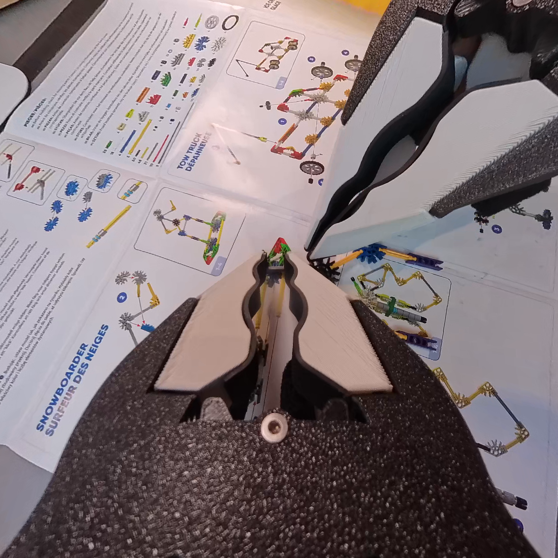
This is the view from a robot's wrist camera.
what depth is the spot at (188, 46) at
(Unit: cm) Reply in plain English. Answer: The depth of the spot at (188, 46) is 21.5 centimetres.
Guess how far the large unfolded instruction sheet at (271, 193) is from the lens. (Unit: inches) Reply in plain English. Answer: The large unfolded instruction sheet at (271, 193) lies at roughly 6.8 inches from the camera.
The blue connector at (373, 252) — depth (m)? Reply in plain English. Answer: Measured from the camera, the blue connector at (373, 252) is 0.161 metres away.
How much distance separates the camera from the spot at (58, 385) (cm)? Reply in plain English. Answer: The spot at (58, 385) appears at a camera distance of 13.9 centimetres.
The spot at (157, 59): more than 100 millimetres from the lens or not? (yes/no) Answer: Yes
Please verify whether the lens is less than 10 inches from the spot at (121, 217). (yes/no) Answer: Yes
